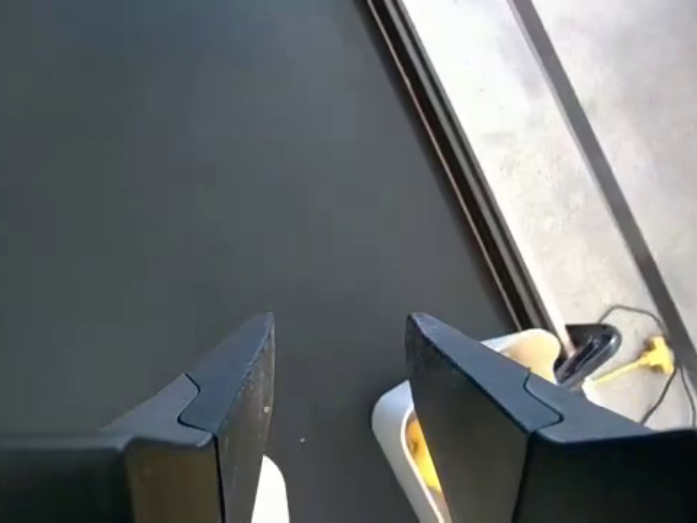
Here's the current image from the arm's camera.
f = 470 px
between the point at x=29, y=260 and the point at x=655, y=262 which is further from camera
=> The point at x=655, y=262.
Work out whether the point at x=140, y=381 or the point at x=689, y=233 is the more distant one.
=> The point at x=689, y=233.
distance camera the point at x=572, y=231
=> 1.50m.
Give me the range from the camera to the point at x=645, y=408.
=> 1.45m.
